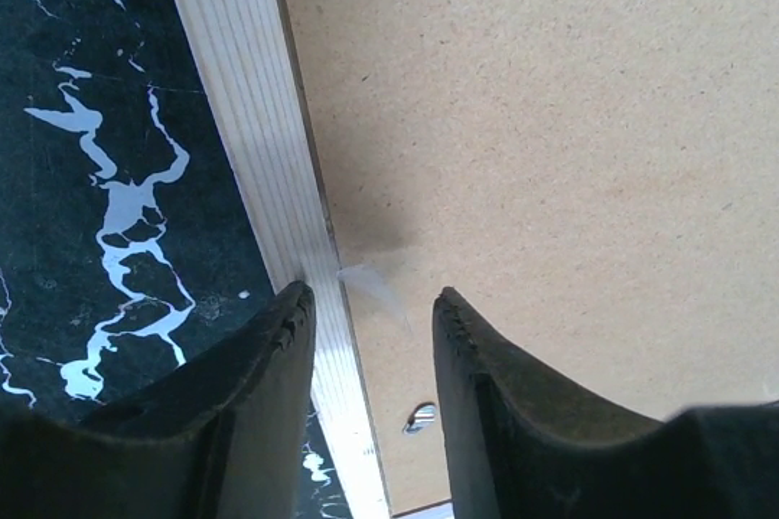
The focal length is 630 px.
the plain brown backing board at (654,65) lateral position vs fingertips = right 0.063 metres
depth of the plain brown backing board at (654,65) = 0.137 metres
